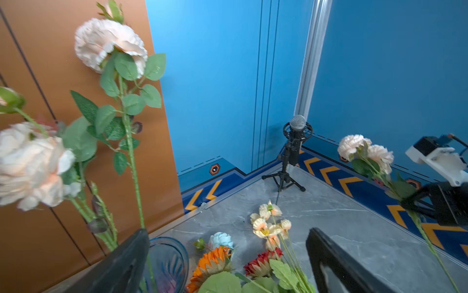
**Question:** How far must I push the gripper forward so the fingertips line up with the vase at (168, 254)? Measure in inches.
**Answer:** approx. 3.7 in

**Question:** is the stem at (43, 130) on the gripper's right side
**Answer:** no

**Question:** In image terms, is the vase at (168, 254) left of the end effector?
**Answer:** yes

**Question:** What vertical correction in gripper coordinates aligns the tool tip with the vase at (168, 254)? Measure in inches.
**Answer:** 6.8 in down

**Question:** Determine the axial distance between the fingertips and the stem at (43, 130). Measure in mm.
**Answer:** approx. 116 mm

